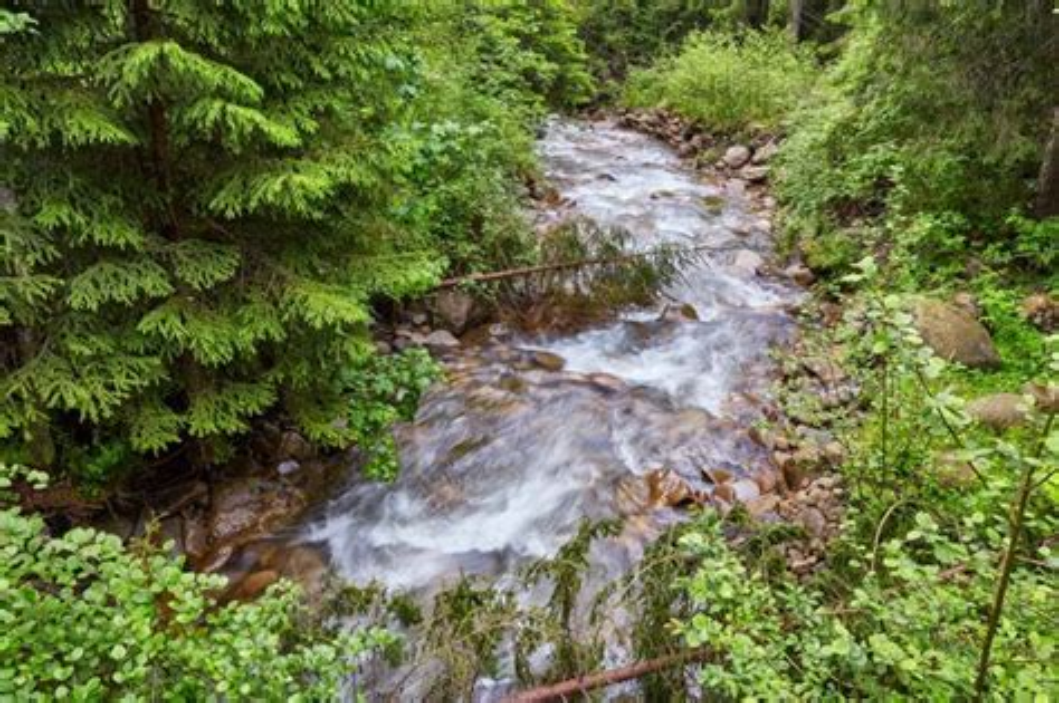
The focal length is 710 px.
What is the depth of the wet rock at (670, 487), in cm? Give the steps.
Endpoints: (649, 492), (693, 492)
Real size ≈ 32.2 cm
Size in the image = 693 - 649 = 44 px
Distance from the camera = focal length * real size / size in the image = 710 * 32.2 / 44 = 519.6 cm
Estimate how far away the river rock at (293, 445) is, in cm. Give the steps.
Endpoints: (277, 447), (313, 447)
Real size ≈ 25.9 cm
Size in the image = 313 - 277 = 36 px
Distance from the camera = focal length * real size / size in the image = 710 * 25.9 / 36 = 510.8 cm
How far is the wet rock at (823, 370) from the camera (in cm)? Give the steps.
Endpoints: (799, 360), (845, 380)
Real size ≈ 42.3 cm
Size in the image = sqrt((845 - 799)^2 + (380 - 360)^2) = 50 px
Distance from the camera = focal length * real size / size in the image = 710 * 42.3 / 50 = 600.7 cm
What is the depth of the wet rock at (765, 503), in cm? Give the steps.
Endpoints: (748, 512), (779, 497)
Real size ≈ 23.3 cm
Size in the image = sqrt((779 - 748)^2 + (512 - 497)^2) = 34 px
Distance from the camera = focal length * real size / size in the image = 710 * 23.3 / 34 = 486.6 cm
